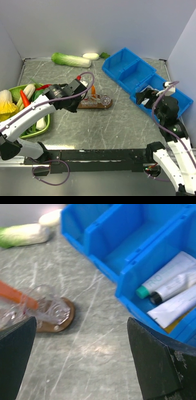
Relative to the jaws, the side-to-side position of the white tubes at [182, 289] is twenty-two centimetres to the right.
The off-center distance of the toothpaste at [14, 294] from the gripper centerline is seventeen centimetres to the left.
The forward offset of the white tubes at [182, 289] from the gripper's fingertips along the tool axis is seventeen centimetres.
